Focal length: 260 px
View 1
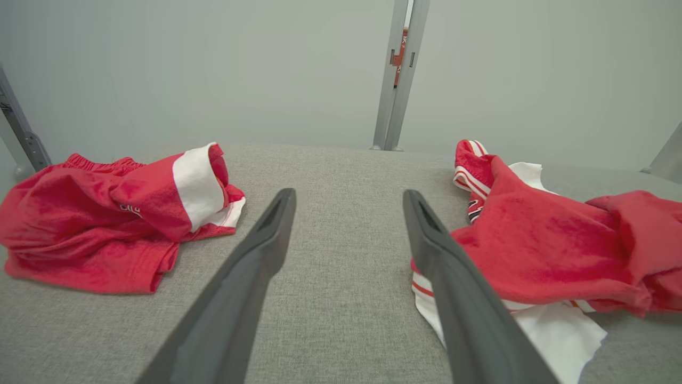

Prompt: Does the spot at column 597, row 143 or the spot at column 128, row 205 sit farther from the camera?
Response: spot at column 597, row 143

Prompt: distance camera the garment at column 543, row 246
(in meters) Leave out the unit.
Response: 0.193

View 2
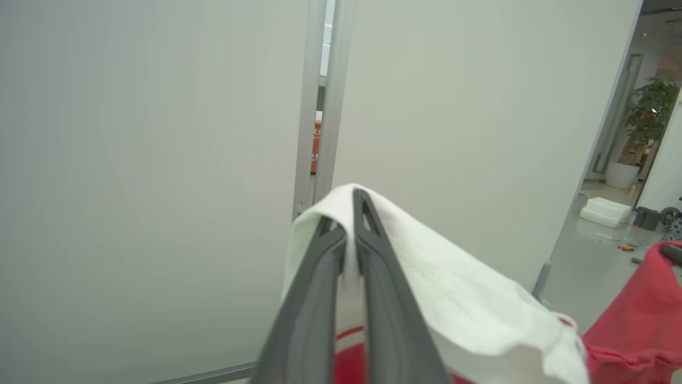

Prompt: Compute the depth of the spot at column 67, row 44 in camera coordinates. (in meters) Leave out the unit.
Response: 0.352

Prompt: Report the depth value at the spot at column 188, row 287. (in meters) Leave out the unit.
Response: 0.526

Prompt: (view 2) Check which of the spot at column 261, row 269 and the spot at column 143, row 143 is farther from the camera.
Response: spot at column 261, row 269

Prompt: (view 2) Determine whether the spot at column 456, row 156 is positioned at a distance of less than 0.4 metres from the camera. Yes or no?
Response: No

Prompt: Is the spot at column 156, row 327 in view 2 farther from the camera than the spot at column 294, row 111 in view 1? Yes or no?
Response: No

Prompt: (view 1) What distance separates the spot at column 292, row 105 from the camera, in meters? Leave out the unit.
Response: 0.691

